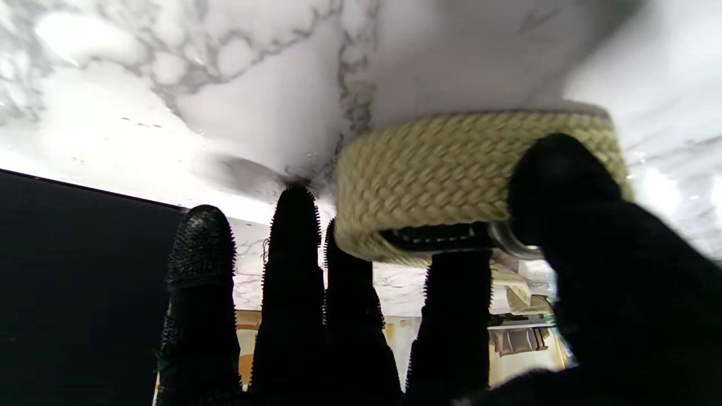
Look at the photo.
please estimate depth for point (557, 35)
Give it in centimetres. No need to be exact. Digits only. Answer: 8
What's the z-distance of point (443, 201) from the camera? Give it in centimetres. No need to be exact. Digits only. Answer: 9
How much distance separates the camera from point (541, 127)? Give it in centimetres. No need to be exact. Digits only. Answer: 9
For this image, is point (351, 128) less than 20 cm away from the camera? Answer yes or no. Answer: yes
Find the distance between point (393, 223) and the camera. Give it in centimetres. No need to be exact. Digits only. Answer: 9
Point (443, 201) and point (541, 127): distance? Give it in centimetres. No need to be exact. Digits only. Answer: 4
